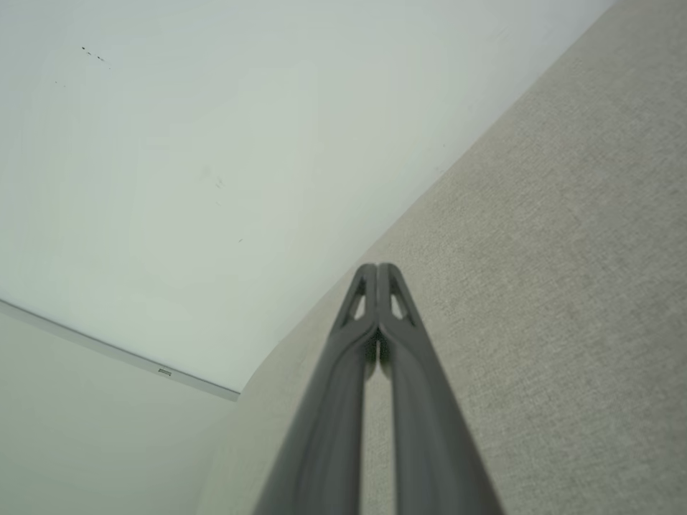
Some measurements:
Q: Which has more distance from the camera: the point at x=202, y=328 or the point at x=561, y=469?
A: the point at x=202, y=328
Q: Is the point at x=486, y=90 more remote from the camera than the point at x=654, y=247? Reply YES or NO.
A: YES
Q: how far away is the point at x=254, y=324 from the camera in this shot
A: about 0.923 m
